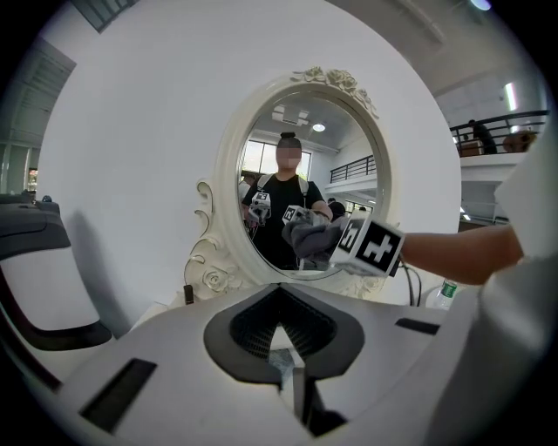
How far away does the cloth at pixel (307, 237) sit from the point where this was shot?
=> 27.6 cm
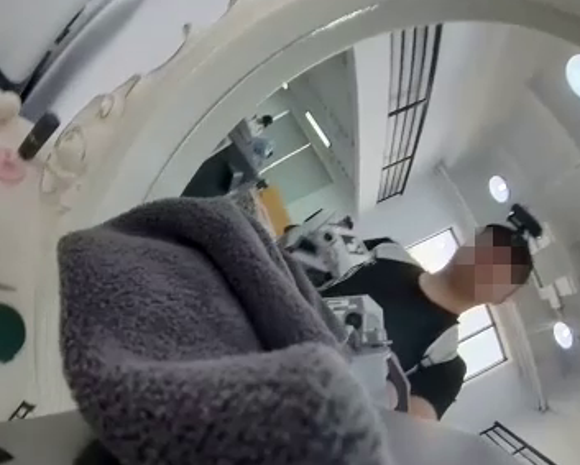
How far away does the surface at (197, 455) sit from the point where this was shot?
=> 4.1 cm
